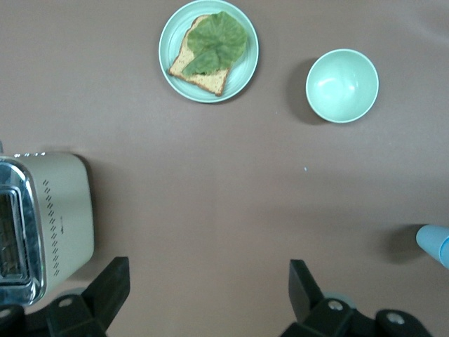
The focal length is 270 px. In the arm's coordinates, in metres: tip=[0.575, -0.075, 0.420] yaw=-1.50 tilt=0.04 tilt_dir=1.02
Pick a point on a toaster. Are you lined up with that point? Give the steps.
Toaster: pixel (46, 225)
Spot straight below the gripper: (229, 187)
Error right in the image ≈ -0.301 m
Error up in the image ≈ -0.038 m
Image right, in the arm's axes = (cos(yaw), sin(yaw)) = (cos(-1.50), sin(-1.50)) = (0.071, -0.997)
Image up, in the arm's axes = (-sin(yaw), cos(yaw)) = (0.997, 0.071)
Move = error right × image right + error up × image up = -0.301 × (0.071, -0.997) + (-0.038) × (0.997, 0.071) = (-0.059, 0.297) m
Target = tip + move = (0.575, -0.075) + (-0.059, 0.297) = (0.516, 0.222) m
Distance to move = √((-0.059)² + 0.297²) = 0.303 m
Lined up (within 0.02 m)? 0.303 ≥ 0.02, so no
